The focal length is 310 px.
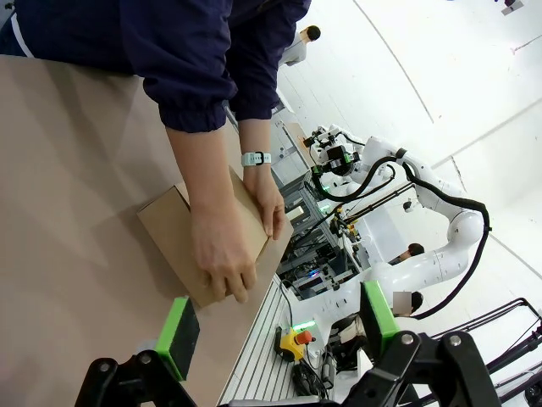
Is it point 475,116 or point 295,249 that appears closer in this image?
point 295,249

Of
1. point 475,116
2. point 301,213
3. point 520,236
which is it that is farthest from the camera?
point 475,116

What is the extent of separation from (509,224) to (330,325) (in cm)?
381.7

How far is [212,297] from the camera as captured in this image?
0.452m

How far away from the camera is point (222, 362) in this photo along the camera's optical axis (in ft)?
1.431

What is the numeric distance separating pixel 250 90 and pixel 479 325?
2.966 meters

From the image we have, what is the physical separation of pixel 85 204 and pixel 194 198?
0.149m

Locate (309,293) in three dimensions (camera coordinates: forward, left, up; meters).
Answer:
(2.292, -0.289, -0.660)

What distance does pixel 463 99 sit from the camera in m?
3.434

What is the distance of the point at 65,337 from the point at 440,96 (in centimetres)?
444.5

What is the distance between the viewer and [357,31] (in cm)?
364.2

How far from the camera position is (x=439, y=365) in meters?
0.089

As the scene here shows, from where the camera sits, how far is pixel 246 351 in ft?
2.402

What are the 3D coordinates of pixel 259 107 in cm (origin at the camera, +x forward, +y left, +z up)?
(64.5, 2.7, 22.0)

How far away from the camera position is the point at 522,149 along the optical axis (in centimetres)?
326.6

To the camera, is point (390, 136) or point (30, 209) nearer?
point (30, 209)

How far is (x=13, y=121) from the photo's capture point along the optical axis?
0.276 m

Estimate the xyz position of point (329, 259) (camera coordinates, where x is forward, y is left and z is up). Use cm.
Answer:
(283.1, -54.5, -48.8)

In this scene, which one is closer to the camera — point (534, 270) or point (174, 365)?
point (174, 365)

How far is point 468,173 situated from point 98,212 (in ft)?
14.524

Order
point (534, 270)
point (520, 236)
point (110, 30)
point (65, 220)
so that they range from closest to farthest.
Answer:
point (65, 220)
point (110, 30)
point (534, 270)
point (520, 236)

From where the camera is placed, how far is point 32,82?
1.063 feet

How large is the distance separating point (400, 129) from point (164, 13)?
4.070 metres
